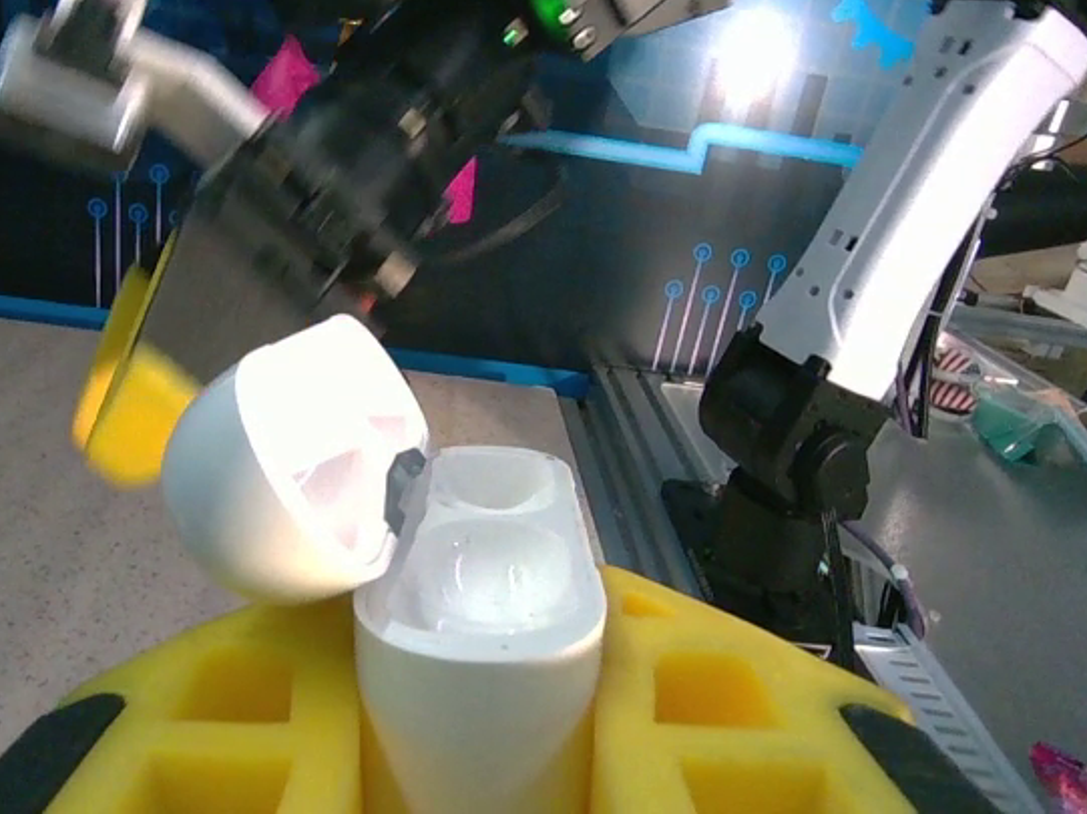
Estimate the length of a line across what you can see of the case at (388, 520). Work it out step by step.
Physical size ≈ 4.5 cm
Edges: (257, 350), (583, 774)
Size in the image = √((583 - 257)² + (774 - 350)²) = 535 px
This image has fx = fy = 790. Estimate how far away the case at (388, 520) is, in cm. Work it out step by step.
Distance = focal length · physical size / size in the image = 790 · 4.5 / 535 = 6.6 cm
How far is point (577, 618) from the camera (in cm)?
6.1
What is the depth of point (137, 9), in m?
0.218
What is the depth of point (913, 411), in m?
0.729
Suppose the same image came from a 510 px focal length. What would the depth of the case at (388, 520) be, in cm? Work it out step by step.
Distance = focal length · physical size / size in the image = 510 · 4.5 / 535 = 4.3 cm
